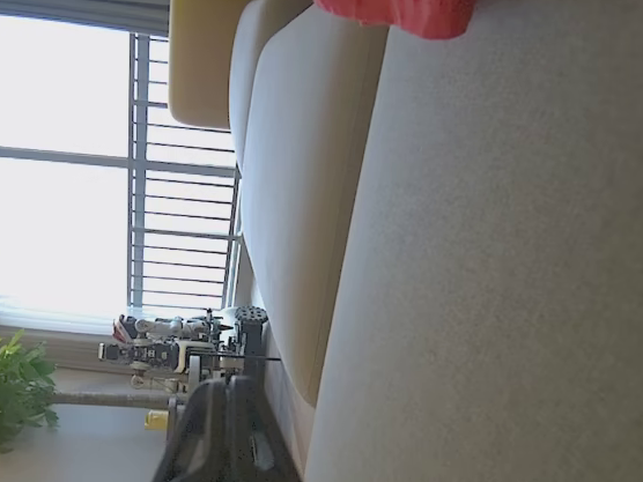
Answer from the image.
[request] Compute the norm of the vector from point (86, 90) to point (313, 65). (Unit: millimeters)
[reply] Estimated: 3586 millimeters.
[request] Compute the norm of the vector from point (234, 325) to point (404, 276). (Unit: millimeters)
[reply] Estimated: 3153 millimeters.
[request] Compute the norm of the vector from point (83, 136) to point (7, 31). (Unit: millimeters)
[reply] Estimated: 793 millimeters.
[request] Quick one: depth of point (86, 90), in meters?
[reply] I'd say 3.934 meters.
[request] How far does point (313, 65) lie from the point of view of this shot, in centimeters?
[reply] It's about 82.4 centimeters away.
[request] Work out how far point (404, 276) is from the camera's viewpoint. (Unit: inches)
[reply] About 12.3 inches.
